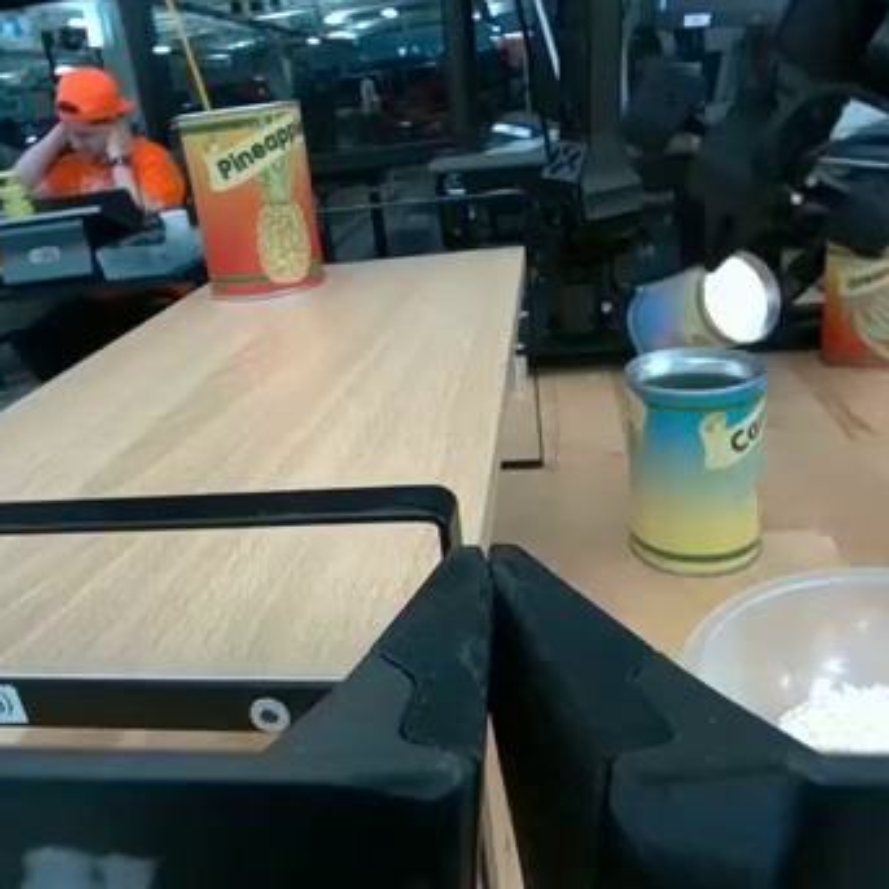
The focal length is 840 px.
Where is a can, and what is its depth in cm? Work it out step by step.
Pixel: (242, 141)
Edges: (197, 209), (312, 192)
Size in pixels = √((312 - 197)² + (209 - 192)²) = 116 px
Physical size ≈ 6.4 cm
Depth = focal length · physical size / size in pixels = 840 · 6.4 / 116 = 46.3 cm
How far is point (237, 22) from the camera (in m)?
3.30
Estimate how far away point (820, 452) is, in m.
0.53
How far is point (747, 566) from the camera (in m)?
0.42
